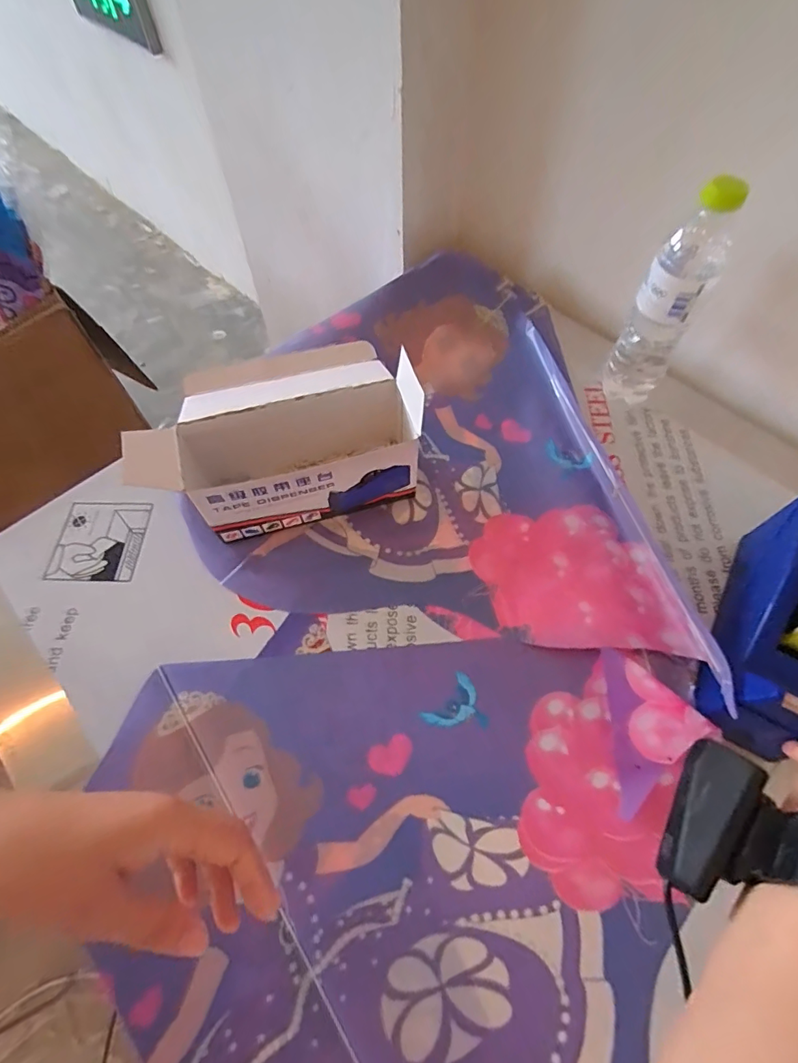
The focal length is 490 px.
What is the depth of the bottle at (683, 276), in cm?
49.6
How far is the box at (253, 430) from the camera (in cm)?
49.7
